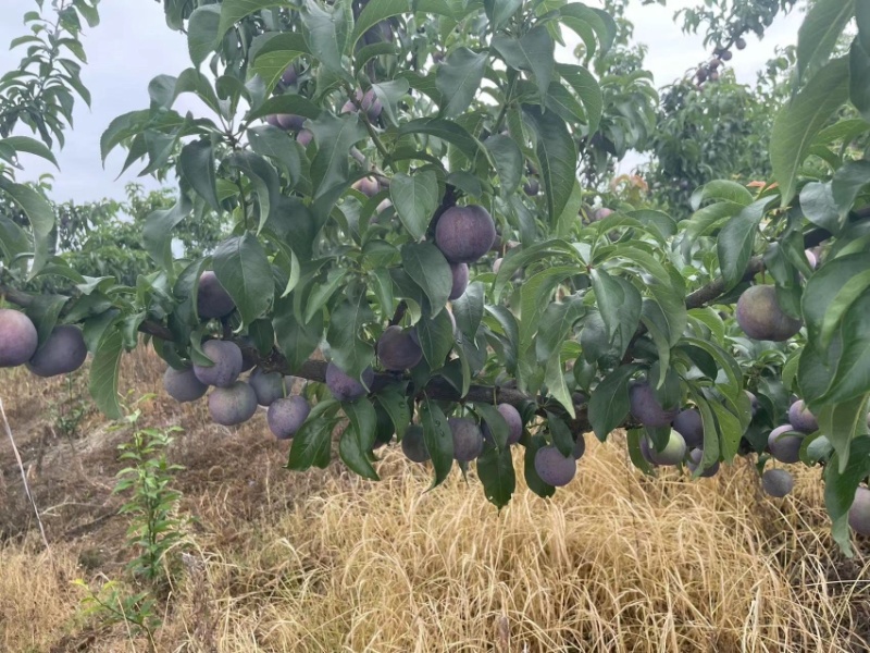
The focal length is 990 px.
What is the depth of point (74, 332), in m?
0.805
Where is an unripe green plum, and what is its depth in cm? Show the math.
Position in the image: (765, 315)
Edges: (741, 295), (791, 336)
Apparent size = sqrt((791 - 741)^2 + (336 - 295)^2) = 65 px
Physical size: about 4.8 cm
Depth = focal length * physical size / apparent size = 990 * 4.8 / 65 = 73.1 cm
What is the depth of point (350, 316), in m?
0.752
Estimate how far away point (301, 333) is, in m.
0.776
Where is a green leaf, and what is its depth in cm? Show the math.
Position in the image: (805, 123)
Edges: (782, 205), (841, 58)
Apparent size = sqrt((841 - 782)^2 + (205 - 58)^2) = 158 px
Physical size: about 9.5 cm
Depth = focal length * physical size / apparent size = 990 * 9.5 / 158 = 59.5 cm
